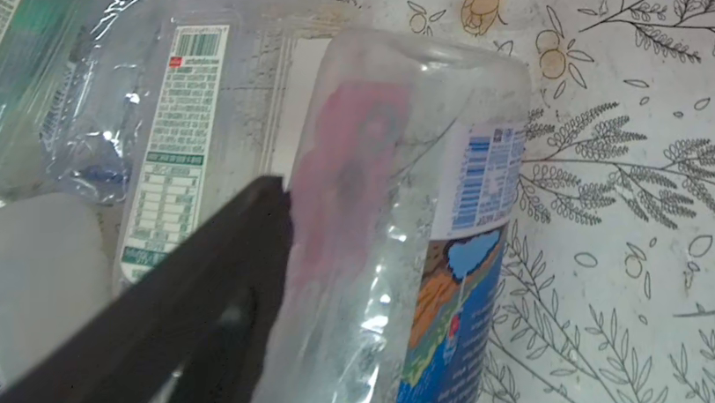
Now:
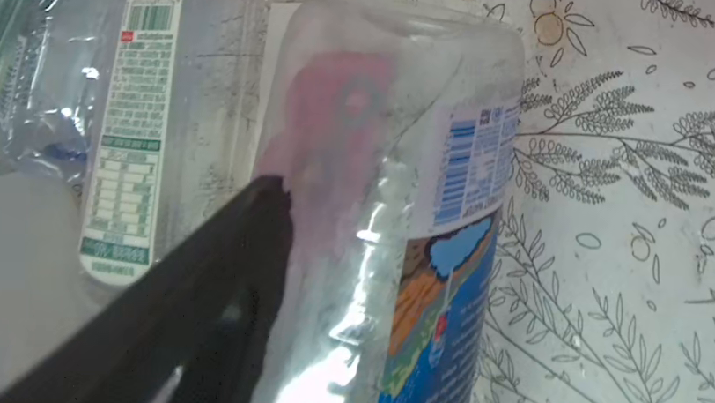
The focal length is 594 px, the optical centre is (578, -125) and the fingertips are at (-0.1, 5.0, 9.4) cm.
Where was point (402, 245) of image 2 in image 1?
[424, 247]
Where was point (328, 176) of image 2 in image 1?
[352, 193]
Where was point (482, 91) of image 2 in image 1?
[493, 115]
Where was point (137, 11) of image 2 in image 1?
[186, 39]
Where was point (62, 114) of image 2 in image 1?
[103, 136]
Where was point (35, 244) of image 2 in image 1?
[66, 259]
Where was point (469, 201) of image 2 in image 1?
[482, 211]
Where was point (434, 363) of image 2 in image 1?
[447, 360]
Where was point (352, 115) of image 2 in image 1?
[383, 130]
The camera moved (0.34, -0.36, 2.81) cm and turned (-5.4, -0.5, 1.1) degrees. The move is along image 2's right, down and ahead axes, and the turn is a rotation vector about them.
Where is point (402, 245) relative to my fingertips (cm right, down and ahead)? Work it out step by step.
Same point in image 1: (424, 247)
Lens distortion: small
Without the rotation = (424, 247) rotated by (5.4, 0.5, -1.1) degrees = (444, 175)
Disparity in y = 175 - 245 = -70 px
Pixels from centre = 175 - (-125) = 300 px
Depth = (focal length * move down - pixels from centre * move ahead) / disparity = (594 * (-0.36) - 300 * 2.81) / (-70) = (-213.84 - 843) / (-70) = -1056.84 / (-70) = 15.1 cm
Right of the camera ~ -4.5 cm
Down from the camera ~ 8.8 cm
Offset = (right, down, depth) - fingertips = (-4.5, 8.8, 15.1) - (-0.1, 5.0, 9.4) = (-4.4, 3.8, 5.7) cm
Between the fingers? no
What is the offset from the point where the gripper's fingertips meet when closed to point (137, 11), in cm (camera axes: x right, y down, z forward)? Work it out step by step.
Same point in image 1: (186, 39)
Lens distortion: small
Without the rotation = (186, 39) rotated by (5.4, 0.5, -1.1) degrees = (204, -13)
Disparity in x = 204 - 137 = 67 px
Pixels from centre = 204 - 578 = -374 px
Depth = (focal length * move right - pixels from centre * move ahead) / disparity = (594 * 0.34 - (-374) * 2.81) / 67 = (201.96 - (-1050.94)) / 67 = 1252.9 / 67 = 18.7 cm
Right of the camera ~ -13.9 cm
Down from the camera ~ 4.0 cm
Offset = (right, down, depth) - fingertips = (-13.9, 4.0, 18.7) - (-0.1, 5.0, 9.4) = (-13.8, -1.0, 9.3) cm
Between the fingers? no
